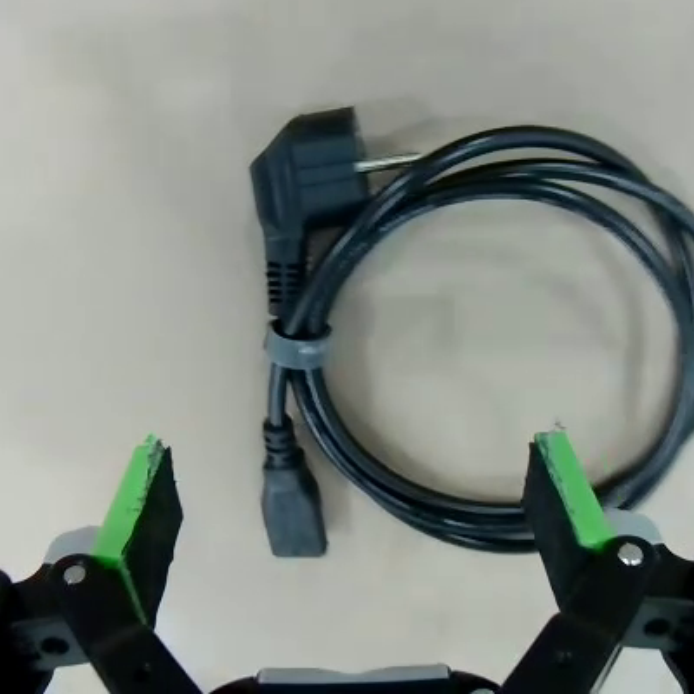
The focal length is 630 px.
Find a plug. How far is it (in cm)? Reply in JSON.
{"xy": [290, 493], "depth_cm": 22.6}
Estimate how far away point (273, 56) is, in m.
0.208
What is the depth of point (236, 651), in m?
0.272
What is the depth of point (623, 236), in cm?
19.4
